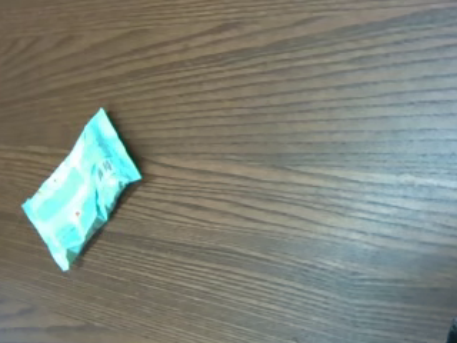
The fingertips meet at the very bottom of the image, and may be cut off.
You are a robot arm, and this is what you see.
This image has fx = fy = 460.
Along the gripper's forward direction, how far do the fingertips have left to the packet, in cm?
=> Approximately 30.4 centimetres.
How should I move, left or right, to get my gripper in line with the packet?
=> Should be left.
